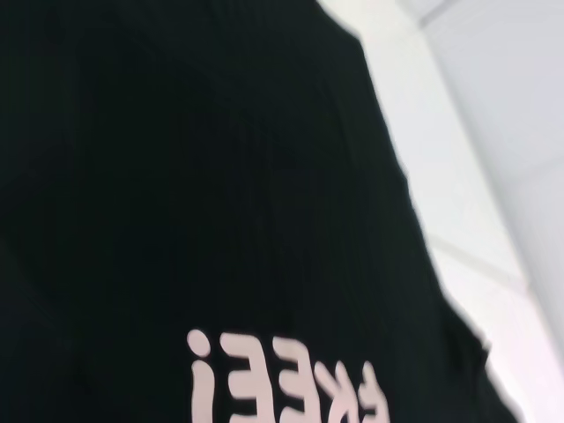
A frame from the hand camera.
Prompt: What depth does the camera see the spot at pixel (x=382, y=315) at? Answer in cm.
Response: 40.1 centimeters

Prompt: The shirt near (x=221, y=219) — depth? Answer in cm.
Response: 31.3 centimeters

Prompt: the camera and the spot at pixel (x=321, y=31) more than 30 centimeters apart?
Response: yes

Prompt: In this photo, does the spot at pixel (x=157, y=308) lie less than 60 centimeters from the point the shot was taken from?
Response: yes

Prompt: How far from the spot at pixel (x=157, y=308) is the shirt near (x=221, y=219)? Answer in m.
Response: 0.080 meters

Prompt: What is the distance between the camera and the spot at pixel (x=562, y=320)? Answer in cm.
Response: 77.8 centimeters

